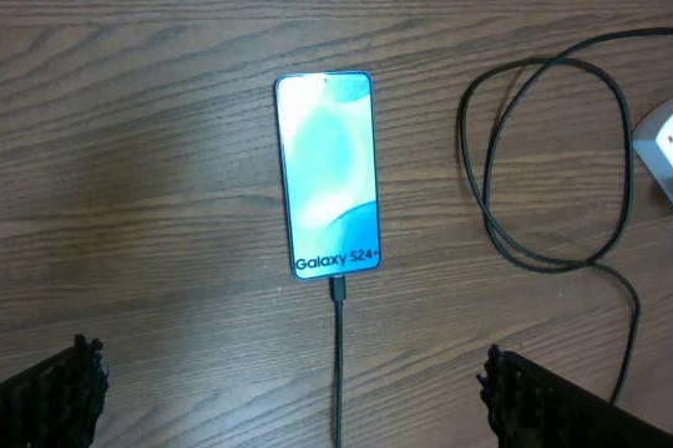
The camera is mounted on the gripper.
Query: Which way to the white adapter at (663, 138) from the tool tip, left or right? Tell me briefly.
Result: The white adapter at (663, 138)? right.
Query: What is the remaining forward travel for the fingers to reach the white adapter at (663, 138)? Answer in a sentence.
Result: I'd say 29.4 cm.
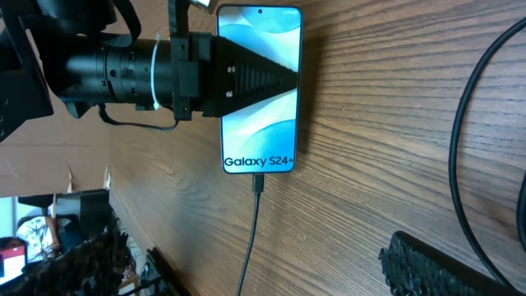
Query: What is the remaining forward travel for the fingers to reach the slim smartphone at (264, 28)? Answer in a sentence.
Result: I'd say 17.5 cm.
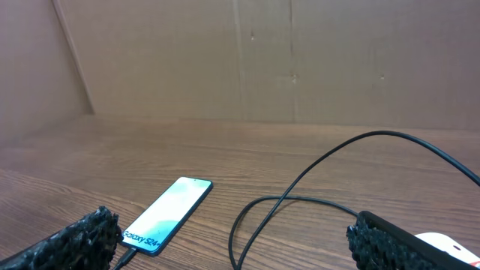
Query: What is the remaining forward travel for the fingers to reach the slim smartphone at (152, 229)? Answer in a sentence.
Result: I'd say 18.7 cm.
